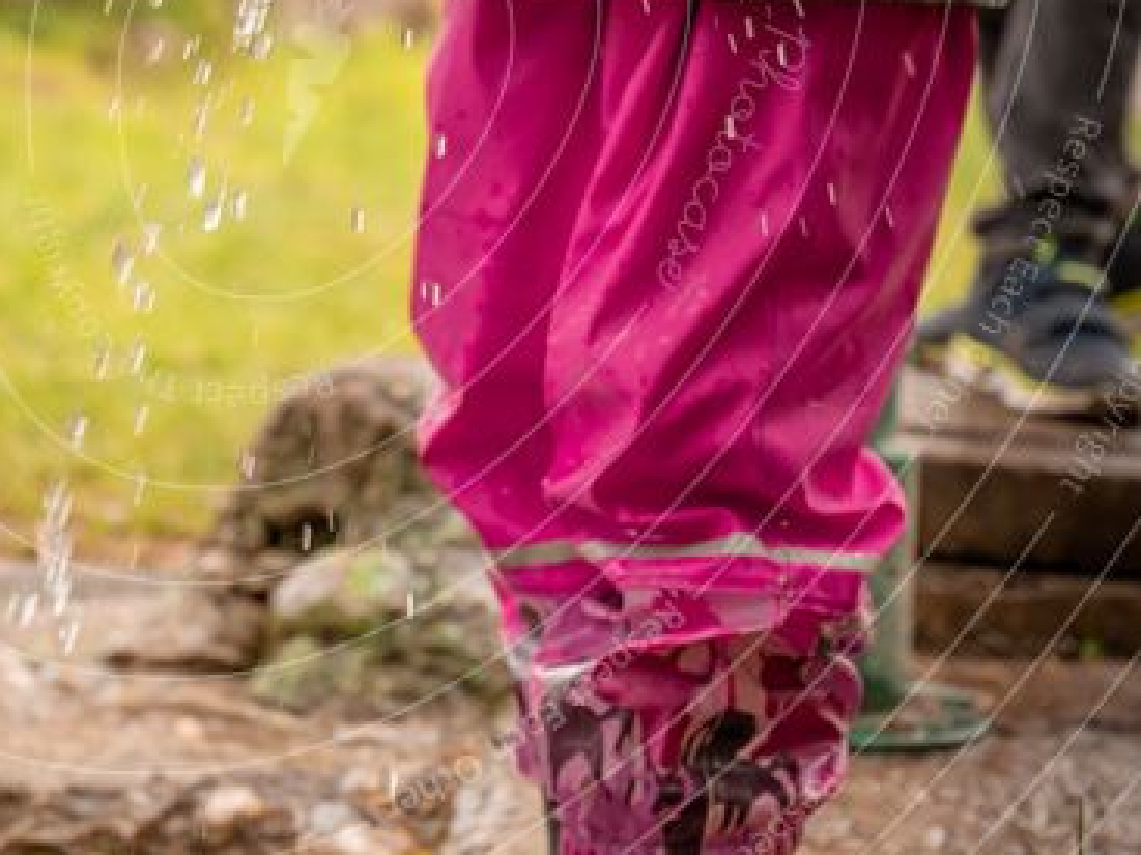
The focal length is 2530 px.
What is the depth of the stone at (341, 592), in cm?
247.1
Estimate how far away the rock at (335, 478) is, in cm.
257.4
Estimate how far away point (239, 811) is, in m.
2.096
